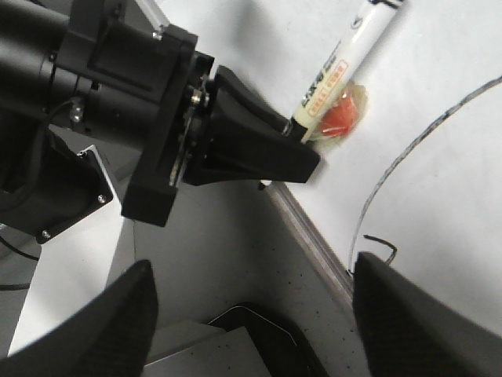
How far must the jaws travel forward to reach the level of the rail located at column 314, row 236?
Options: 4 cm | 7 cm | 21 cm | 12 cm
12 cm
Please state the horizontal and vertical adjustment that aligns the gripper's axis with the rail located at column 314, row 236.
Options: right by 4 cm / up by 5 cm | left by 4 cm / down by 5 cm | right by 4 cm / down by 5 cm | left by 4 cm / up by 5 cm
right by 4 cm / down by 5 cm
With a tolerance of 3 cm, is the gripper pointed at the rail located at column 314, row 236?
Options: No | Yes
No
